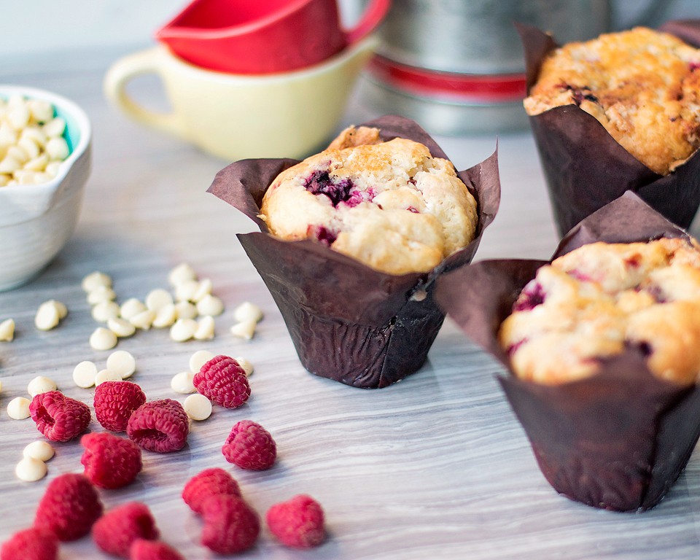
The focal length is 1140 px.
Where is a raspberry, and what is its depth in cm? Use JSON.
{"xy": [68, 507], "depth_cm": 35.2}
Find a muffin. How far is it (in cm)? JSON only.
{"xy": [362, 278], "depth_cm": 37.1}
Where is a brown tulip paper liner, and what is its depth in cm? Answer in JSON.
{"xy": [346, 289], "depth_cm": 37.8}
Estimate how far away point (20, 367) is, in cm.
42.5
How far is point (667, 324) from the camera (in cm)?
34.2
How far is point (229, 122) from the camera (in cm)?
52.4
